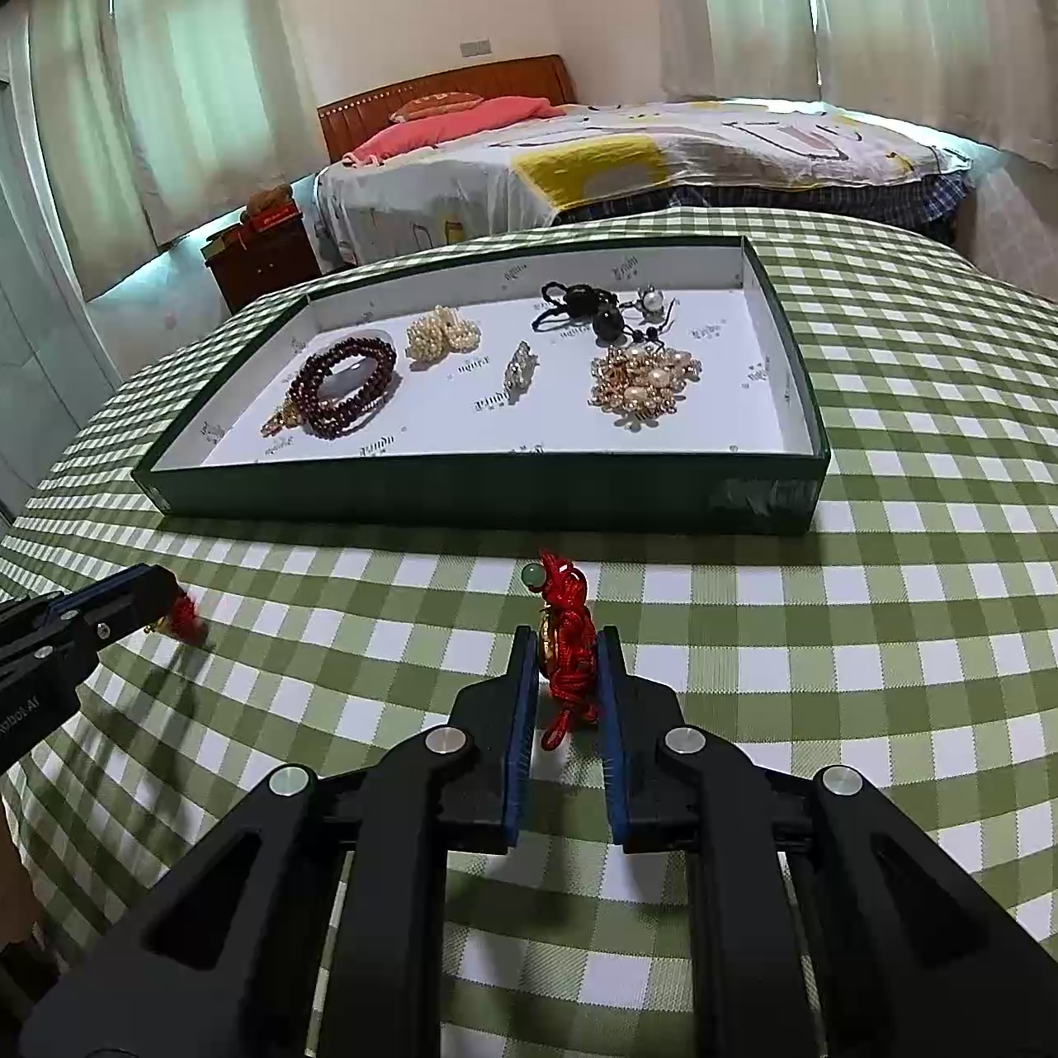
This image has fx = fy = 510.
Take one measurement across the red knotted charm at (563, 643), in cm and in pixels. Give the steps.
Actual size: about 4.2 cm
Edge pixels: (553, 554), (572, 724)
Size in pixels = sqrt((572 - 553)^2 + (724 - 554)^2) = 171 px
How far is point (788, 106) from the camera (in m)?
1.211
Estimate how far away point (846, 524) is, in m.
0.156
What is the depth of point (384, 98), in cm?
169.0
